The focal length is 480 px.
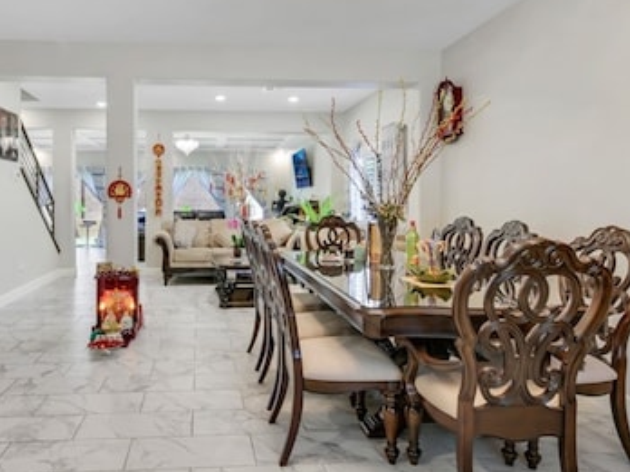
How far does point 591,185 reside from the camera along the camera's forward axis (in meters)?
3.25

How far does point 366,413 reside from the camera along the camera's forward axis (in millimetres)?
2563

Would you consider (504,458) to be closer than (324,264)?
Yes

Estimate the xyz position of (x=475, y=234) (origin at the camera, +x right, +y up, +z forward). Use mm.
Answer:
(1000, 23, 3383)

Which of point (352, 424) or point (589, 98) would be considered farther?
point (589, 98)

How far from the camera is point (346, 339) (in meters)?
2.46

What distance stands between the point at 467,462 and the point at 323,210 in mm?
3674

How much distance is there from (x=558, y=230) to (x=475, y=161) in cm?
113

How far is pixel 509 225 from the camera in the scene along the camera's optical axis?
10.2 feet

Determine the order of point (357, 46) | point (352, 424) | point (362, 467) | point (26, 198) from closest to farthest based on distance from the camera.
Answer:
point (362, 467) → point (352, 424) → point (357, 46) → point (26, 198)

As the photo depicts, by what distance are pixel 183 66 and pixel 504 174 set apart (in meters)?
2.91

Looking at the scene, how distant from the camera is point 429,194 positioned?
16.4ft

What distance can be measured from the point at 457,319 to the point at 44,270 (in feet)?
20.9

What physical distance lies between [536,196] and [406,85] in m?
1.79

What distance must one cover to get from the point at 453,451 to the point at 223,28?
345 cm

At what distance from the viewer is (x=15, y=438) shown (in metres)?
2.15

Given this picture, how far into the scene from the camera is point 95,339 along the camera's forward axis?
3546 mm

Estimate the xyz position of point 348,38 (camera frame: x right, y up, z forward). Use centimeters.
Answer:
(26, 180, 440)

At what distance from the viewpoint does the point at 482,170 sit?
4363mm

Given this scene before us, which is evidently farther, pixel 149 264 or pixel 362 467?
pixel 149 264

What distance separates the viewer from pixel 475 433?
180cm

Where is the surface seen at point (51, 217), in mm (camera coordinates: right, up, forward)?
(-4291, 294, 7126)

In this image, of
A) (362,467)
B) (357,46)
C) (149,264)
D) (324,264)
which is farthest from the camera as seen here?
(149,264)
